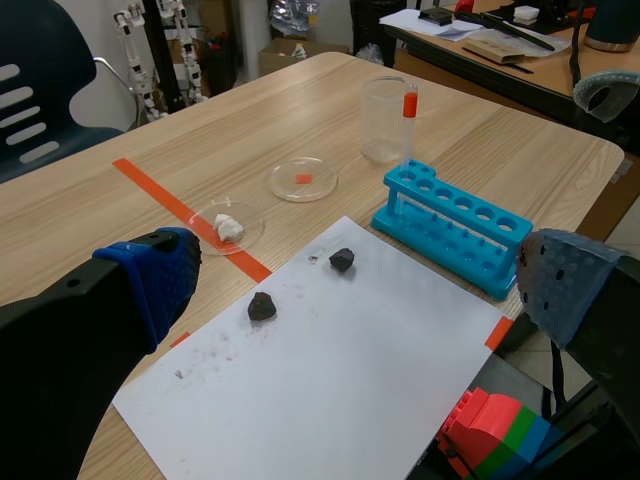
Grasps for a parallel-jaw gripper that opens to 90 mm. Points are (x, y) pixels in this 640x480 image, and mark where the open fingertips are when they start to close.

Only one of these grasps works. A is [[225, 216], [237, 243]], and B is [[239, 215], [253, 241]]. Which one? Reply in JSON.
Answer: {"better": "A", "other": "slips"}

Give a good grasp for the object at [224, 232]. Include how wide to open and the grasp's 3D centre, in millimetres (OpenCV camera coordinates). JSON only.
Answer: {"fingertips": [[221, 210], [234, 252]], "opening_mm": 74, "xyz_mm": [-110, -20, 451]}

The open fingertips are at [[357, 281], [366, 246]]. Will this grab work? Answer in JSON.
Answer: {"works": false, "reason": "slips"}

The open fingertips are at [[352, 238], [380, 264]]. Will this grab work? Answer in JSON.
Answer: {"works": false, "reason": "misses"}

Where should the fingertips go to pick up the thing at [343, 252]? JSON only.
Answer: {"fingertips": [[320, 261], [362, 264]]}

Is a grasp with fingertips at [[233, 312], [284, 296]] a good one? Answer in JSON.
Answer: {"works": true}

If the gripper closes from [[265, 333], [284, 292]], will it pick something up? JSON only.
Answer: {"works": false, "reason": "slips"}

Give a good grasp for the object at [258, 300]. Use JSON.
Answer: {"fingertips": [[236, 314], [286, 304]]}

